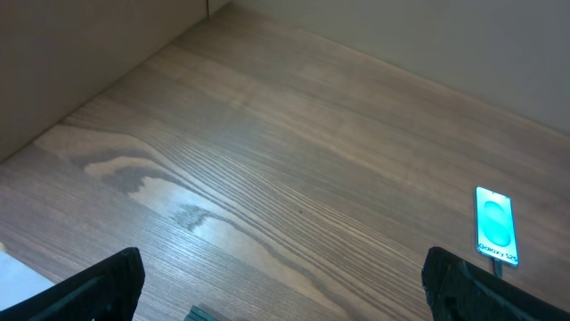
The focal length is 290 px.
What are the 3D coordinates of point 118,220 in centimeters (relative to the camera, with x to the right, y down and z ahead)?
(-25.9, 9.2, 44.5)

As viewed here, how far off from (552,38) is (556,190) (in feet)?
1.049

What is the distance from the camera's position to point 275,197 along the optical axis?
0.505 meters

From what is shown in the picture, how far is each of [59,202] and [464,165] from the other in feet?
2.472

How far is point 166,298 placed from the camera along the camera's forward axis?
39.3 centimetres

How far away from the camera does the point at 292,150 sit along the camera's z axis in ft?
1.872

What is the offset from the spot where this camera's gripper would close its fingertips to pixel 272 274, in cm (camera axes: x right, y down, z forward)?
(-1.8, 13.5, 33.6)

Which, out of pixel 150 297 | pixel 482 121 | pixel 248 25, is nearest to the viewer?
pixel 150 297

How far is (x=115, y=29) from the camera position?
1.846 ft

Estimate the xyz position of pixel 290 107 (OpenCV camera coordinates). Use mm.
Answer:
(11, -119, 641)

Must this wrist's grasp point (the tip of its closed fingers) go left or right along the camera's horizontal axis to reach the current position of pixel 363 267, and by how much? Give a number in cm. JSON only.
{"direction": "right", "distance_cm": 12.4}

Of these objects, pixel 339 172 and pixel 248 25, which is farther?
pixel 248 25

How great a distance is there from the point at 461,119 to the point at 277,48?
495 millimetres

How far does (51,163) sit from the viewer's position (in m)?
0.485

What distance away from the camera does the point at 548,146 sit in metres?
0.679

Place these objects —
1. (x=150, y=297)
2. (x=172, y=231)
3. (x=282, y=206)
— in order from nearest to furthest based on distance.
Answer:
(x=150, y=297), (x=172, y=231), (x=282, y=206)

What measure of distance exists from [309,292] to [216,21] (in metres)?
0.726

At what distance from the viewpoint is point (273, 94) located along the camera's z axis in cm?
65.8

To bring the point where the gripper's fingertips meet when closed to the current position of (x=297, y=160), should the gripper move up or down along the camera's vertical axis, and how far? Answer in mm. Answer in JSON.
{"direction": "up", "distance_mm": 34}

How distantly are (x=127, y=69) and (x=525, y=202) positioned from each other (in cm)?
87.9

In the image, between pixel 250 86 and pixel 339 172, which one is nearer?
pixel 339 172

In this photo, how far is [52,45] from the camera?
46.8cm

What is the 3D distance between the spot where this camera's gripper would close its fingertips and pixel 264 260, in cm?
36.6

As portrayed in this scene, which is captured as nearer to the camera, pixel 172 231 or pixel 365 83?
pixel 172 231

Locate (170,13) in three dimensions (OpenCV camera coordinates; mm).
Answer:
(-273, -349, 679)

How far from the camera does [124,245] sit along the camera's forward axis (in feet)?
1.394

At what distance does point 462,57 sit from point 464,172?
306mm
